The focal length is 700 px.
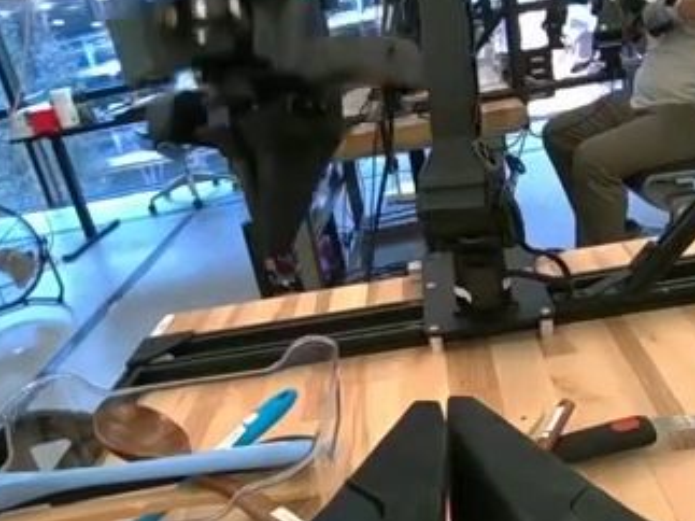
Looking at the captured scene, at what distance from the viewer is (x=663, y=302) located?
64.9cm

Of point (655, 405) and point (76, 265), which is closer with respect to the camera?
point (655, 405)

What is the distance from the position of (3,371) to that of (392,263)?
67.74 inches

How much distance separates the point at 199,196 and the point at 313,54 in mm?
4510

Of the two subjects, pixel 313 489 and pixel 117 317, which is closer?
pixel 313 489

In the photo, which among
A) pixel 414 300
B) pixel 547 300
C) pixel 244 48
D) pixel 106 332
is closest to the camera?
pixel 244 48

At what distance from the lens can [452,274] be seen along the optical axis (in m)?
0.744

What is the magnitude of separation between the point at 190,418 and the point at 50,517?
0.238m

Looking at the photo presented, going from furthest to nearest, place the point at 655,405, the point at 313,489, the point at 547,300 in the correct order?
the point at 547,300
the point at 655,405
the point at 313,489

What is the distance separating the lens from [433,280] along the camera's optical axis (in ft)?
2.412

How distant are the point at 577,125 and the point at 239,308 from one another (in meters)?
1.443

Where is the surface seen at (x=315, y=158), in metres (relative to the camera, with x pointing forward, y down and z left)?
(0.380, -0.054, 0.017)

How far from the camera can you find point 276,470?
1.517 ft

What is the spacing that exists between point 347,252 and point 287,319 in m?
1.991

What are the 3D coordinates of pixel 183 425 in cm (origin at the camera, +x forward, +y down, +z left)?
(63.8, 15.1, 14.9)

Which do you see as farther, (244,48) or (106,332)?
(106,332)

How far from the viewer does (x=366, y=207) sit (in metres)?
3.128

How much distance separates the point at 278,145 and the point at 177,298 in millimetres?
3065

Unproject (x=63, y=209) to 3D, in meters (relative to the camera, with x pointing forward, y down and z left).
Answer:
(4.834, -0.333, 1.911)

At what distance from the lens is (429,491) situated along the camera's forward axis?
7.1 cm

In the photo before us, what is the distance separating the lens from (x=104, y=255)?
4.289 meters

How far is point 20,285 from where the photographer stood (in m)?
3.663

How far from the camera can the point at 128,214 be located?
4802mm
